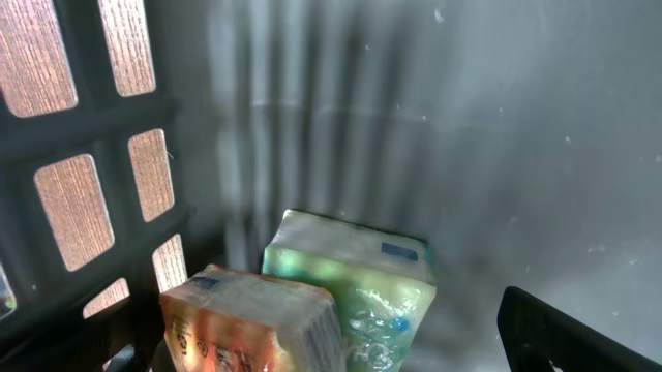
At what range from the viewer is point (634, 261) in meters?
0.111

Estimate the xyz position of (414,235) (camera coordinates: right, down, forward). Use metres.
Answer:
(0.029, 0.017, 0.120)

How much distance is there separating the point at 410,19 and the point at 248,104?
5.5 centimetres

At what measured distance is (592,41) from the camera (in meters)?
0.089

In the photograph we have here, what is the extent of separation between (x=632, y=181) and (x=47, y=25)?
0.152 meters

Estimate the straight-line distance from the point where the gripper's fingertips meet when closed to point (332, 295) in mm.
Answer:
7

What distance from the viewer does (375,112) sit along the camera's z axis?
105mm

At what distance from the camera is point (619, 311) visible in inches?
4.71

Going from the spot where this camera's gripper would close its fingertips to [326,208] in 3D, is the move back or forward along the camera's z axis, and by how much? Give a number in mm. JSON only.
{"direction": "forward", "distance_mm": 26}

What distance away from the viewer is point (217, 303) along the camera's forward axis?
8.7 cm

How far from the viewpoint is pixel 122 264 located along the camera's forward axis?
8.7 cm

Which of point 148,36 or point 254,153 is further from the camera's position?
point 254,153

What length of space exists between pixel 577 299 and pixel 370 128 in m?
0.097

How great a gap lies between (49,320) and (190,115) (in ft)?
0.207

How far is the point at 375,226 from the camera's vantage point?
12.1cm

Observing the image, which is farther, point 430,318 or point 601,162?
point 430,318

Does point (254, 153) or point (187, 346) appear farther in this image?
point (254, 153)

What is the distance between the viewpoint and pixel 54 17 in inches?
2.46

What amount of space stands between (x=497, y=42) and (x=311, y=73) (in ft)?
0.174

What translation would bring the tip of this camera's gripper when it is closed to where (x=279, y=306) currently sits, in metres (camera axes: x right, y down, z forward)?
(-0.013, -0.002, -0.007)

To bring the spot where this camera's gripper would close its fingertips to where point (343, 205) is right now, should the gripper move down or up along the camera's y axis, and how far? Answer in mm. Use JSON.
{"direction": "up", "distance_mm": 27}

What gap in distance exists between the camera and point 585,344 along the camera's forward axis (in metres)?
0.064

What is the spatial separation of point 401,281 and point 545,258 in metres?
0.057

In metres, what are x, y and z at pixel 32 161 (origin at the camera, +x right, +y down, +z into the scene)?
(-0.056, -0.005, 0.062)

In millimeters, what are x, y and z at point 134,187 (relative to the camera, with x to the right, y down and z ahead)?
(-52, 0, 88)
